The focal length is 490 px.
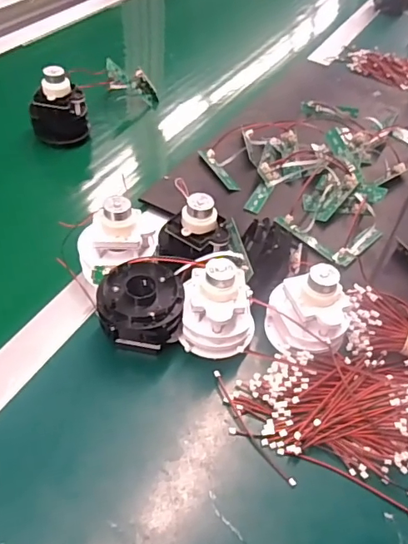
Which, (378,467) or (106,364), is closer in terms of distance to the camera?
(378,467)

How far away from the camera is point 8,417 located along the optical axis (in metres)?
0.373

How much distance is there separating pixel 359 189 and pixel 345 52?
43.2 cm

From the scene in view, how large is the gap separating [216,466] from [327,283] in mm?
166

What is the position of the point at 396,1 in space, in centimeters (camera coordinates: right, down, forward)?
(41.5, -58.0, 108.0)

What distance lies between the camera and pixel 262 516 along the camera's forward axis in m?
0.332

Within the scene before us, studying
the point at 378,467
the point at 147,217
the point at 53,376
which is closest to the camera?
the point at 378,467

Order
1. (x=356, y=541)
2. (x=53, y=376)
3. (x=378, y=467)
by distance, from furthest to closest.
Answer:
(x=53, y=376), (x=378, y=467), (x=356, y=541)

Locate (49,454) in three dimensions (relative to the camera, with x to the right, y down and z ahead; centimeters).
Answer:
(-11.4, 13.5, 35.3)

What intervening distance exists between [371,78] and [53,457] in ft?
2.536

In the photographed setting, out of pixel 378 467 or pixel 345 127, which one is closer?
pixel 378 467

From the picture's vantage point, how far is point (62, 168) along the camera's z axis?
2.347ft

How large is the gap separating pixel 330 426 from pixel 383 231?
273 mm

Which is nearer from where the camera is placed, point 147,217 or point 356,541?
point 356,541

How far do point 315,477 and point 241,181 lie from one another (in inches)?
14.40

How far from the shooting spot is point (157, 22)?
1210 mm

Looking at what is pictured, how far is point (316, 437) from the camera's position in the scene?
0.365 m

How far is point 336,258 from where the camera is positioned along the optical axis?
505mm

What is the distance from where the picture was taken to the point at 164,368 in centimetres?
41.6

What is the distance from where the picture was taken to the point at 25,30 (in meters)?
0.902

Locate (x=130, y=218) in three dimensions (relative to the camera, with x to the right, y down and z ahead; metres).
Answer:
(-0.064, -0.046, 0.432)

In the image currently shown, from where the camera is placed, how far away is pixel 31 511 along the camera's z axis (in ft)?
1.073

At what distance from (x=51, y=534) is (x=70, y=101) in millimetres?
481
